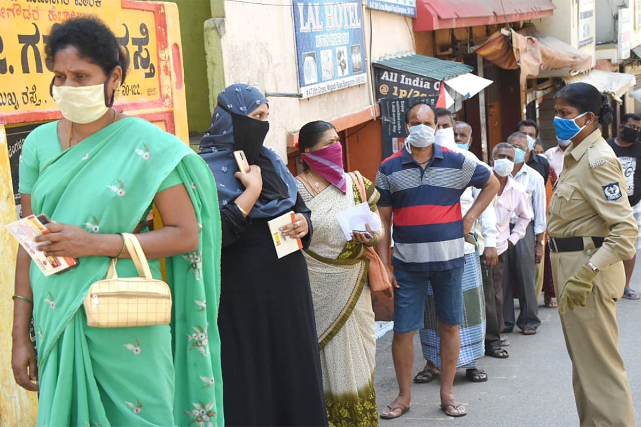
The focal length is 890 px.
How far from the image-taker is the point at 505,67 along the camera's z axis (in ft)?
43.8

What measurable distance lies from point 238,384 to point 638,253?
9.39m

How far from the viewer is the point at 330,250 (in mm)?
5090

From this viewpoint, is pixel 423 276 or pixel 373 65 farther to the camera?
pixel 373 65

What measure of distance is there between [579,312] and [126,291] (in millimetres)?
2594

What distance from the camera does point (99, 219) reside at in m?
2.89

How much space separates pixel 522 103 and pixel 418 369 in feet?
36.4

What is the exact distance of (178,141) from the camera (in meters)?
3.07

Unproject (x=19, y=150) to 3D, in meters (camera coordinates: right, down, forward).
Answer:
(-1.51, -0.31, 4.46)

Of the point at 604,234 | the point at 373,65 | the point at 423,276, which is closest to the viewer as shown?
the point at 604,234

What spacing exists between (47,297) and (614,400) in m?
2.93

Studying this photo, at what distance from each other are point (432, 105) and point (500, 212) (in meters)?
1.54

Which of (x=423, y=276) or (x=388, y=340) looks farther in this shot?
(x=388, y=340)

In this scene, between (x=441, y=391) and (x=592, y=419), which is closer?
(x=592, y=419)

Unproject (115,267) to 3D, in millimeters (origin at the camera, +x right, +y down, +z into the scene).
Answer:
(-668, 177, 2906)

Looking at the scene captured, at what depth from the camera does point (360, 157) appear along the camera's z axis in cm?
998

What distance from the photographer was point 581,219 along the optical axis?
4.55m

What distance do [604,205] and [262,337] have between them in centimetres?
181

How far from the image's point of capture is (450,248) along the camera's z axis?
5.55 metres

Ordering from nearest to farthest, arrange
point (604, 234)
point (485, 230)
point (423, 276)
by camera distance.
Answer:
point (604, 234)
point (423, 276)
point (485, 230)

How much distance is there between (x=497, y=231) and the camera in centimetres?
704

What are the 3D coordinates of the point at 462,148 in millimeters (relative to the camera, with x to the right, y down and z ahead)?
(1158, -534, 7281)

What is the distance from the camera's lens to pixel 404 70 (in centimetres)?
936
